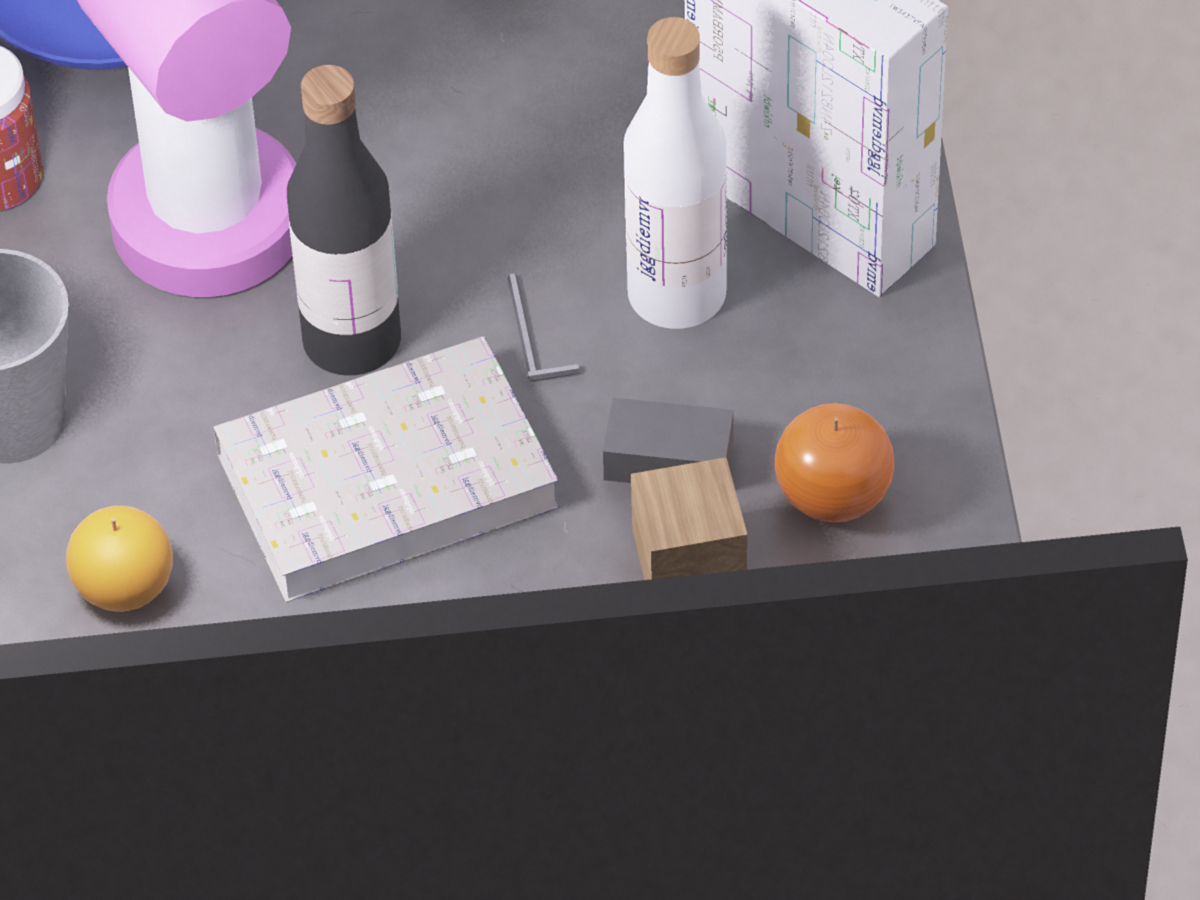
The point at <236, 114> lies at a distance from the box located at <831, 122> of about 0.35 m.
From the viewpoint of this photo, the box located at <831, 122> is 2.94 m away.
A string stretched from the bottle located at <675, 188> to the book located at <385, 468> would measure 0.24 m.
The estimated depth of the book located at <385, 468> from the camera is 2.93 m.
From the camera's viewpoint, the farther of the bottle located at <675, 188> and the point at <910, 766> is the bottle located at <675, 188>.
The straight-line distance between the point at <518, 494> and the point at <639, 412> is 0.09 m.
